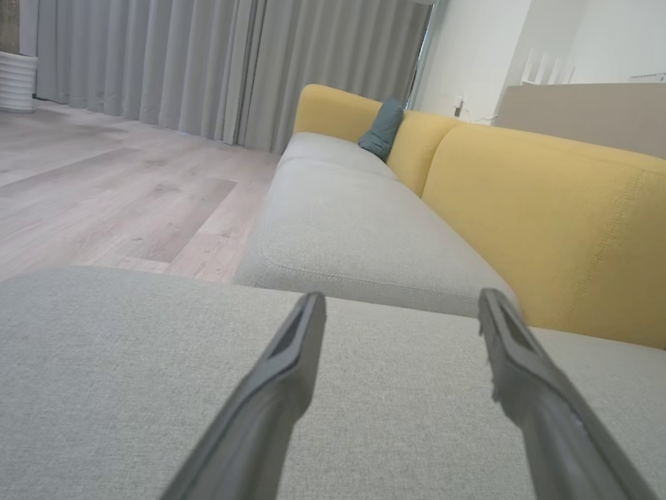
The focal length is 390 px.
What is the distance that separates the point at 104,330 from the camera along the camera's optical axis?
370mm

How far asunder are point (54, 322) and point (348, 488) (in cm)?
29.7

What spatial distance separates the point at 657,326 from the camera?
0.686 m

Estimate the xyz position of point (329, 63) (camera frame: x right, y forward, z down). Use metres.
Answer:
(-0.025, 3.607, -1.679)

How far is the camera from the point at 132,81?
3582mm

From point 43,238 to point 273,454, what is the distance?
4.957ft

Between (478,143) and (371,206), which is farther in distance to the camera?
(478,143)

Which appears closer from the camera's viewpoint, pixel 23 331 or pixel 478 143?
pixel 23 331

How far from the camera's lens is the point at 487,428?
0.310 metres

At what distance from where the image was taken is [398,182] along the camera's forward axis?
64.77 inches

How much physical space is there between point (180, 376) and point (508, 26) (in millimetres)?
2198

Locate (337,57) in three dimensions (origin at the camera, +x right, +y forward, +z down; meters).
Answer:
(0.052, 3.596, -1.729)

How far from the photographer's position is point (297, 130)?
2946 mm

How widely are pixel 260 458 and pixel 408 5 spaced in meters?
4.112

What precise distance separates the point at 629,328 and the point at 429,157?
1.233 meters

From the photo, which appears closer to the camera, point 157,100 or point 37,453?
point 37,453

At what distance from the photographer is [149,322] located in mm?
391

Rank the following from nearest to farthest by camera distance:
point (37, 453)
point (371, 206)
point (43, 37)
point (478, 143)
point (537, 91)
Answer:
1. point (37, 453)
2. point (371, 206)
3. point (478, 143)
4. point (537, 91)
5. point (43, 37)

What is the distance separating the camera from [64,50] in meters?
3.475

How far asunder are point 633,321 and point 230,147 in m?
3.357

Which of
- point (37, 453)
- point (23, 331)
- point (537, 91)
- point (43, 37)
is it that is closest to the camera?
point (37, 453)

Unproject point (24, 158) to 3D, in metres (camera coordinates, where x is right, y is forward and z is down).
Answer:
(-1.417, 2.013, -0.420)

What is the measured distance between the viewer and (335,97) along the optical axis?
2.820 meters
